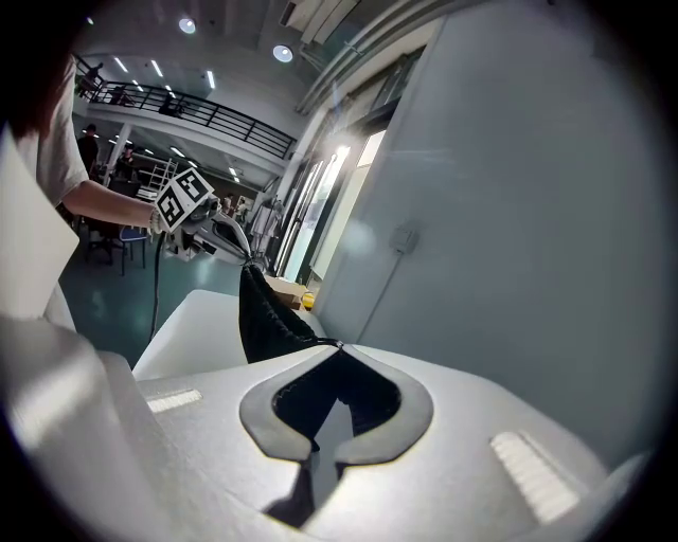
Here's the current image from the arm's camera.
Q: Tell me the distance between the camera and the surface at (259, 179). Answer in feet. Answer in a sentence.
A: Its depth is about 17.0 feet.
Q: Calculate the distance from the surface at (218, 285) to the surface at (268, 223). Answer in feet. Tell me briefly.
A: Somewhere around 5.2 feet.
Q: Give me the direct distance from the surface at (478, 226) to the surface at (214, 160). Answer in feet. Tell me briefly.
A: Estimated: 24.8 feet.
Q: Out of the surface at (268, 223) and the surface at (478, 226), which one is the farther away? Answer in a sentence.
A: That would be the surface at (268, 223).
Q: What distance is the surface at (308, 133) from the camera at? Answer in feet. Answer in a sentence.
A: The camera is 11.9 feet from the surface at (308, 133).
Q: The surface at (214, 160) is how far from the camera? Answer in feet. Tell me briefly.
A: Depth: 14.5 feet.
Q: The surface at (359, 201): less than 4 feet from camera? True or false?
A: true
